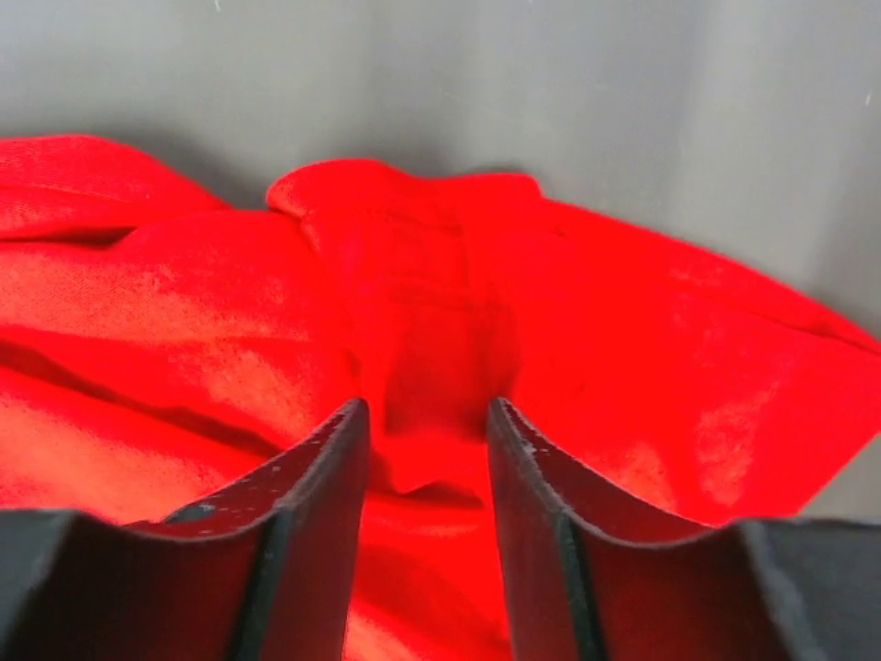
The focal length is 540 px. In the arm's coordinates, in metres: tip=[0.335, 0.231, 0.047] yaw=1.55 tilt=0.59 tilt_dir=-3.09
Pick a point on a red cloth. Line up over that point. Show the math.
Red cloth: at (182, 331)
Where the gripper would land: (427, 403)
Error right in the picture ≈ -0.067 m
Error up in the picture ≈ 0.020 m
Picture right, in the arm's axes = (cos(yaw), sin(yaw)) = (cos(1.55), sin(1.55)) = (0.021, 1.000)
Picture up, in the arm's axes = (-sin(yaw), cos(yaw)) = (-1.000, 0.021)
Move = error right × picture right + error up × picture up = -0.067 × (0.021, 1.000) + 0.020 × (-1.000, 0.021) = (-0.021, -0.067) m
New position = tip + move = (0.335, 0.231) + (-0.021, -0.067) = (0.314, 0.164) m
Distance to move = √((-0.021)² + (-0.067)²) = 0.070 m
Lined up to begin with (within 0.02 m)? 0.070 ≥ 0.02, so no
